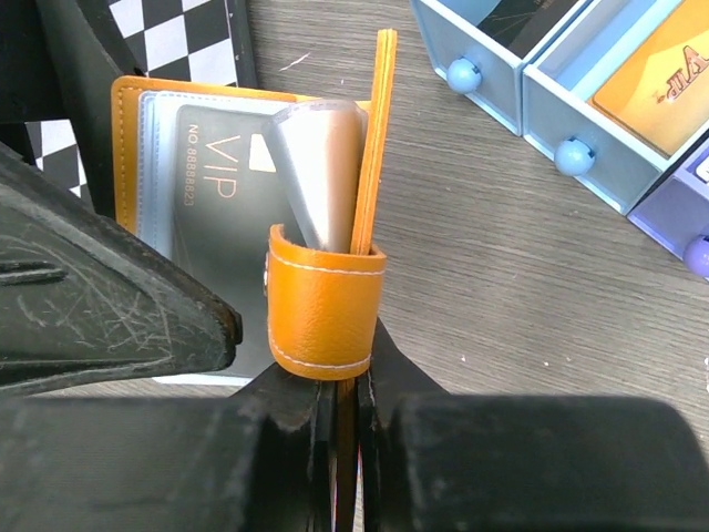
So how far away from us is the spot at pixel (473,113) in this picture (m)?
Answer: 0.296 metres
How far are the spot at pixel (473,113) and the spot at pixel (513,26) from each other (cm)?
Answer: 5.6 centimetres
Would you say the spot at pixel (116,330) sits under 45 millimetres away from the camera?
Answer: no
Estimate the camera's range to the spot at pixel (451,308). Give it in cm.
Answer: 28.2 centimetres
